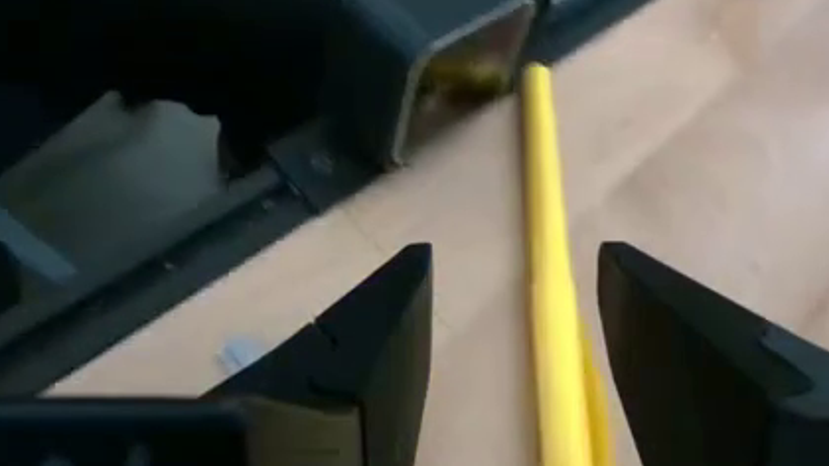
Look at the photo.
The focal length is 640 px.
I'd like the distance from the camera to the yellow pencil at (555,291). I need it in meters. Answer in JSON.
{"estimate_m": 0.159}
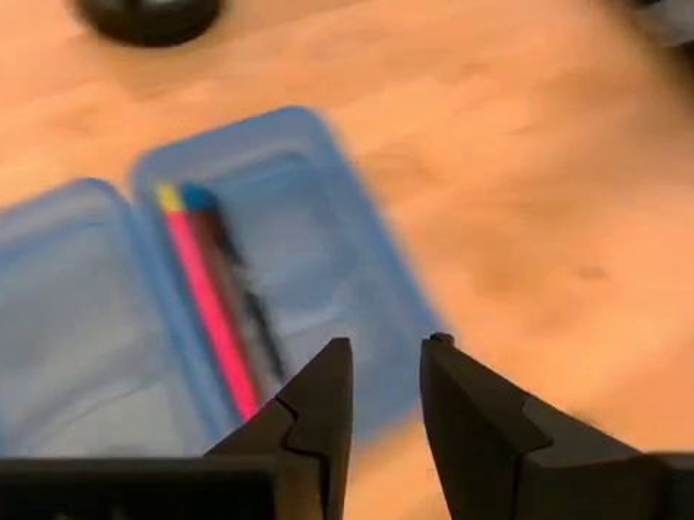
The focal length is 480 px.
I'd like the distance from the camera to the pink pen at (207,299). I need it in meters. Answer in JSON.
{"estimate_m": 0.315}
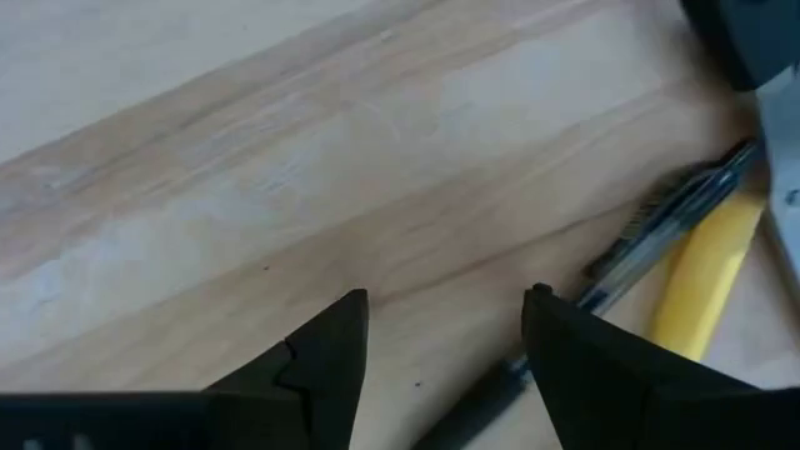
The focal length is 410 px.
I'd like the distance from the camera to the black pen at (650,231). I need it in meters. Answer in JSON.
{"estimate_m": 0.116}
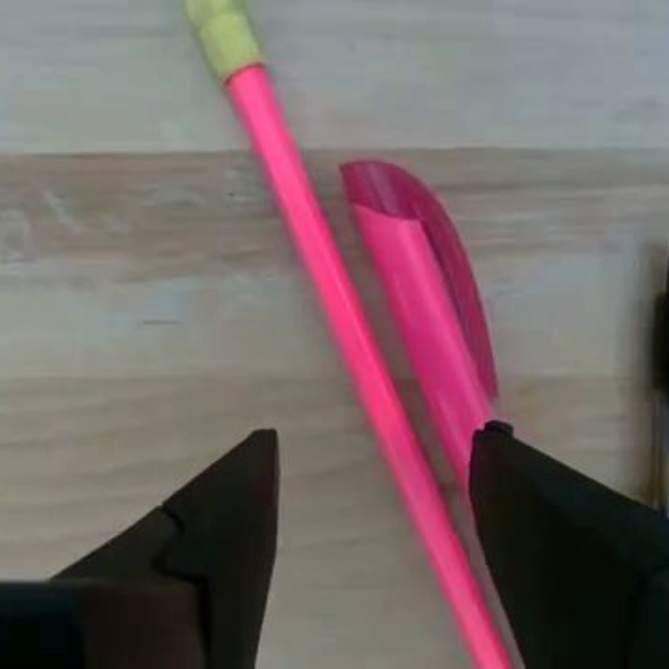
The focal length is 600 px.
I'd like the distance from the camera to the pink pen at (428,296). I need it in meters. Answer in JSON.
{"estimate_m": 0.123}
